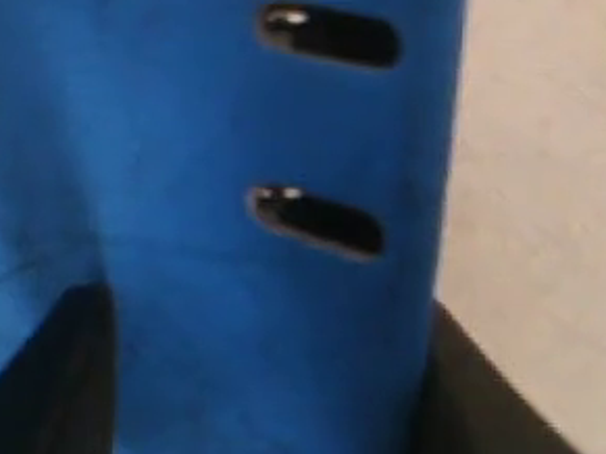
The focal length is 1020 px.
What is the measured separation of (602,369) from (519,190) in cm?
2.7

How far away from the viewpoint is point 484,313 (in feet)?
0.518

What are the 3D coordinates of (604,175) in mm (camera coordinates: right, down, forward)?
(43, -7, 149)

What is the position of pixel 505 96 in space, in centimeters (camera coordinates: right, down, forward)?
(3.0, -1.9, 15.4)

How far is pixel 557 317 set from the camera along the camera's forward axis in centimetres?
15.3

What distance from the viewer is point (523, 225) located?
154 mm

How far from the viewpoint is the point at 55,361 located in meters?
0.099

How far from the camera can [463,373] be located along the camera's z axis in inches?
3.85

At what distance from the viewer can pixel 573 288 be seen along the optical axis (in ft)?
0.499

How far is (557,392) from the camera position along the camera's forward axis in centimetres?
15.4

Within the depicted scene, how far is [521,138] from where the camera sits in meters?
0.153

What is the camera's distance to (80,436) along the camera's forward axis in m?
0.088

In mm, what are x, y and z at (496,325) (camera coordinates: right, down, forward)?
(29, 14, 157)
